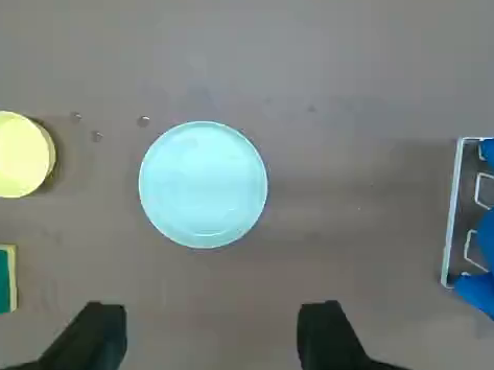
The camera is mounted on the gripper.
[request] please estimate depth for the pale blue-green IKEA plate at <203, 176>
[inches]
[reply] 23.3 in
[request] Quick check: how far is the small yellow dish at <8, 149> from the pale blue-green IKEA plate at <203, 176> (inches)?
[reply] 11.2 in
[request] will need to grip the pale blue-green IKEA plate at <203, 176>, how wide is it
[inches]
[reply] 7.2 in
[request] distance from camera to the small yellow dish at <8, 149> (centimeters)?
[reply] 58.3 cm
